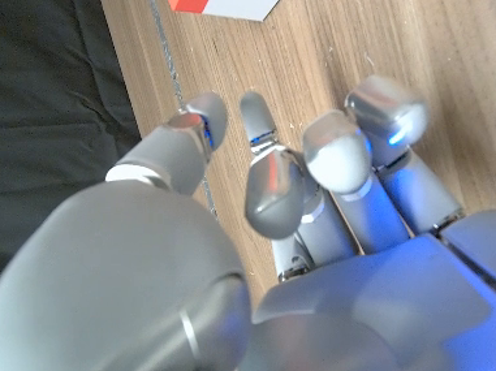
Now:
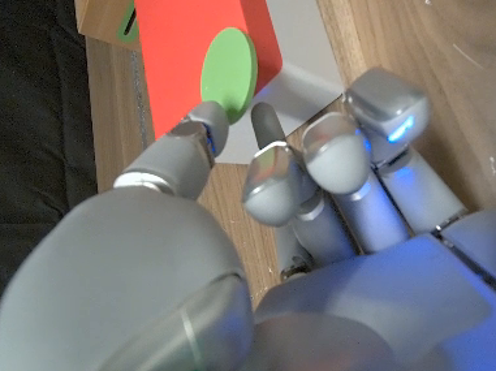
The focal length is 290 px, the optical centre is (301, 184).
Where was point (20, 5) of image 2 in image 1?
out of view
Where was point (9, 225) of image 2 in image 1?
[61, 126]
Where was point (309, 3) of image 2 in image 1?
out of view
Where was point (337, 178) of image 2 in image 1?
moved
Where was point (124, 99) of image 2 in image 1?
out of view
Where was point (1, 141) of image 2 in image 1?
[30, 45]
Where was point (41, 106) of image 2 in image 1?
[54, 5]
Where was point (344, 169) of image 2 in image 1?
moved
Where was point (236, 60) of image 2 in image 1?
out of view
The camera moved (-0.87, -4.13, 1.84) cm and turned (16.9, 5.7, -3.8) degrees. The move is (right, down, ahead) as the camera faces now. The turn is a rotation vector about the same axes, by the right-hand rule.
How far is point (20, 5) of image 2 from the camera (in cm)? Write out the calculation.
Same point in image 1: out of view, so can't triangulate
Estimated depth ≈ 58.3 cm
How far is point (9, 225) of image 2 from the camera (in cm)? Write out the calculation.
Same point in image 1: (61, 126)
Lens distortion: small, but non-square pixels can throw off triangulation
Estimated depth ≈ 52.0 cm
